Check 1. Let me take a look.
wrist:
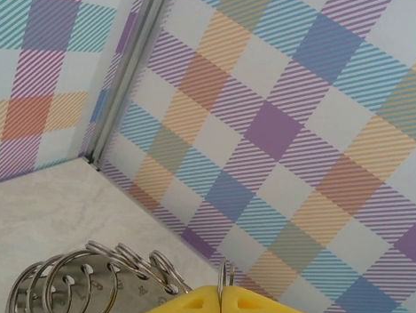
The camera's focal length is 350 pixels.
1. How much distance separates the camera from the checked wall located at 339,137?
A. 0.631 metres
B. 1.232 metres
A
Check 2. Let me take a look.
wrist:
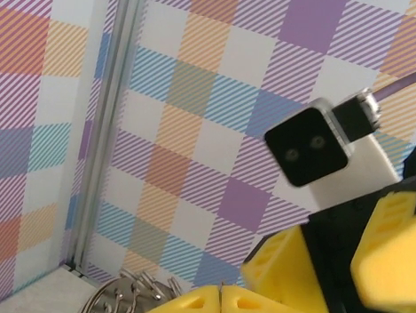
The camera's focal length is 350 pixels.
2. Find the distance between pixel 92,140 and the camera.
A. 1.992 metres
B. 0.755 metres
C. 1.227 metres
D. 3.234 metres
B
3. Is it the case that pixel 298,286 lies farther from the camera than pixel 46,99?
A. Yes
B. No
B
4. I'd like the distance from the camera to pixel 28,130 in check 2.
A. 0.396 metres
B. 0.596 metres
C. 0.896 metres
B
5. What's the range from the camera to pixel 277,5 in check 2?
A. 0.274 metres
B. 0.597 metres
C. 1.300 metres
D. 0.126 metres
B
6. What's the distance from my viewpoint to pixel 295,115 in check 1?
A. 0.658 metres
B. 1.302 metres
A
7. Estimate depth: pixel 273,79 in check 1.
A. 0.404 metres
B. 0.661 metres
B
